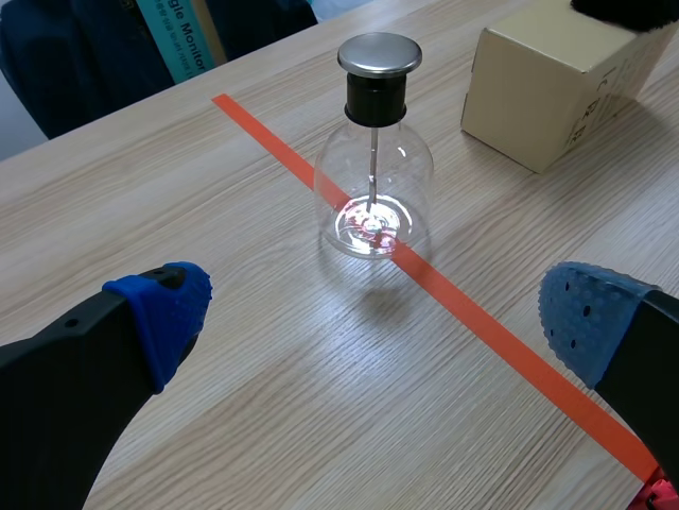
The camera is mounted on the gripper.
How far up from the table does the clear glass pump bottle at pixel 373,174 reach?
0.153 meters
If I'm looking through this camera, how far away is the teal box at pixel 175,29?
0.544 meters
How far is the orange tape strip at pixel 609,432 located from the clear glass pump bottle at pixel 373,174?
0.220 meters
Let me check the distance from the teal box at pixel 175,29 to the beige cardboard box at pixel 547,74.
0.468 meters
